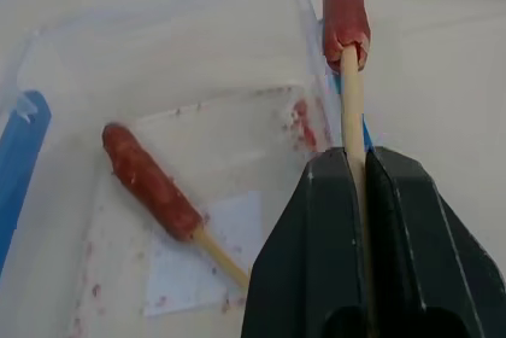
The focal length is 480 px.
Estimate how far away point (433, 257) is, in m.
0.06
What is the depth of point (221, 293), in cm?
18.6
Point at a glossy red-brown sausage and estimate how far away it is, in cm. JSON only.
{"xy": [136, 169], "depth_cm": 22.1}
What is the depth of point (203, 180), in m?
0.22
